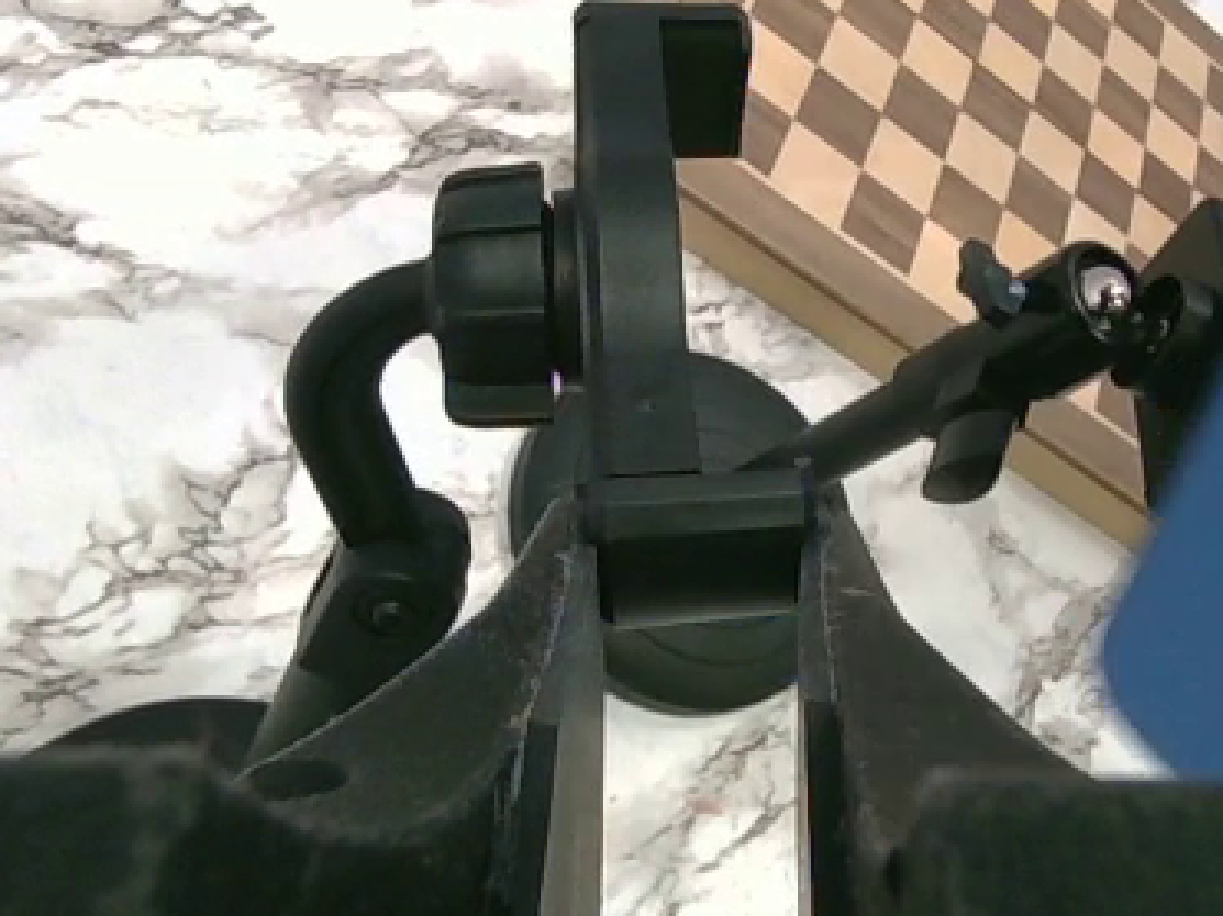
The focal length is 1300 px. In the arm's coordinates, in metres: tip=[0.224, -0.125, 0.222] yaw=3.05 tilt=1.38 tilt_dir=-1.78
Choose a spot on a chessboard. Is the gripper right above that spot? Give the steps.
Chessboard: at (977, 70)
Spot straight below the gripper: (273, 790)
Offset right in the image ≈ 0.218 m
Offset up in the image ≈ 0.296 m
Image right, in the arm's axes = (cos(yaw), sin(yaw)) = (cos(3.05), sin(3.05)) = (-0.996, 0.091)
Image up, in the arm's axes = (-sin(yaw), cos(yaw)) = (-0.091, -0.996)
Move = offset right * image right + offset up * image up = 0.218 * (-0.996, 0.091) + 0.296 * (-0.091, -0.996) = (-0.244, -0.275) m
New position = tip + move = (0.224, -0.125) + (-0.244, -0.275) = (-0.020, -0.400) m
Distance to move = sqrt((-0.244)^2 + (-0.275)^2) = 0.368 m
Lined up (within 0.02 m)? 0.368 >= 0.02, so no
